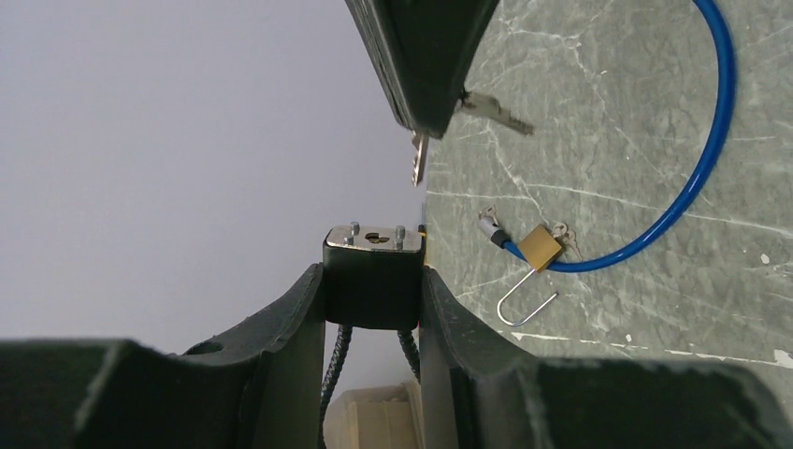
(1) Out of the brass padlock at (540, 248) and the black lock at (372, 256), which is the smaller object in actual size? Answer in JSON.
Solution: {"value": "black lock"}
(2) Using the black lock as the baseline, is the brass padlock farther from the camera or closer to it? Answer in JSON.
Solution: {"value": "farther"}
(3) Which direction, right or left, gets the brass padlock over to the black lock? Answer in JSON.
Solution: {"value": "left"}
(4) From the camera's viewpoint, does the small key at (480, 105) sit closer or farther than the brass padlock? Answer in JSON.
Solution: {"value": "closer"}
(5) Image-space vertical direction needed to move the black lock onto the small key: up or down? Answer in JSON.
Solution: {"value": "up"}
